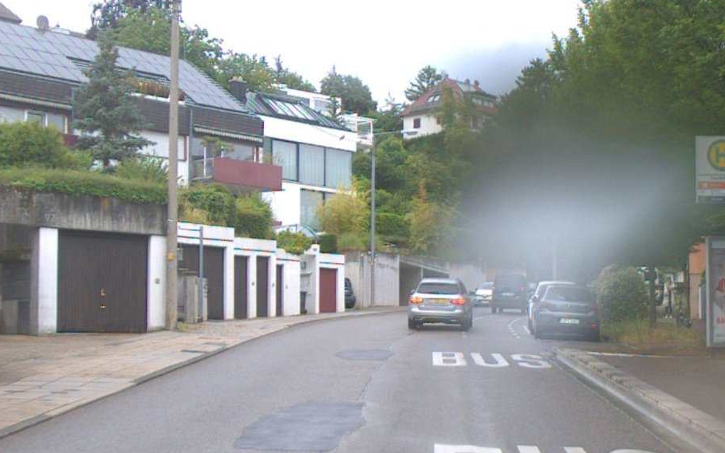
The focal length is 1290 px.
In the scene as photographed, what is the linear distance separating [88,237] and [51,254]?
45.3 inches

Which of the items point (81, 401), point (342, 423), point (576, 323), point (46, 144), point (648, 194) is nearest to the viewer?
point (342, 423)

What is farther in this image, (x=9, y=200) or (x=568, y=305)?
(x=568, y=305)

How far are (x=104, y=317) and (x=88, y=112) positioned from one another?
25864mm

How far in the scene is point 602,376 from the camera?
65.1 ft

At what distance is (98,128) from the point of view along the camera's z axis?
56.0m

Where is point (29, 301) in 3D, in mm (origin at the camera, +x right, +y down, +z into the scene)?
(-7788, 1690, 30611)

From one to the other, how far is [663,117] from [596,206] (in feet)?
45.5

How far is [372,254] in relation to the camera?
219ft

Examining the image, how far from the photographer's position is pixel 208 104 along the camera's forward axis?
215 feet

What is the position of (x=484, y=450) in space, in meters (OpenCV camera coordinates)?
(1.10, 1.92, 11.52)

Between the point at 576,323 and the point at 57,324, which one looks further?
the point at 576,323

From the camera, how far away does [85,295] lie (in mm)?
31234

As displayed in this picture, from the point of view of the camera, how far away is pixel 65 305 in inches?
1217

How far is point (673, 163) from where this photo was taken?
21360 mm

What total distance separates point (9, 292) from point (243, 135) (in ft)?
117

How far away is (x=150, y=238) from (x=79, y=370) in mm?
13460

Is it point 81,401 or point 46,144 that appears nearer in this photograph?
point 81,401

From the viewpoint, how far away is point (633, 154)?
2516 centimetres

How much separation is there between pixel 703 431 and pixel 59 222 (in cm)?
2113

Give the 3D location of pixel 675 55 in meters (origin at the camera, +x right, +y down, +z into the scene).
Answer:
(4.35, -2.26, 17.76)

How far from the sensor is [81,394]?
632 inches

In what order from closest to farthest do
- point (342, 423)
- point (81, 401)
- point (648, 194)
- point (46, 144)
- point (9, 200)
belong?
point (342, 423) → point (81, 401) → point (648, 194) → point (9, 200) → point (46, 144)
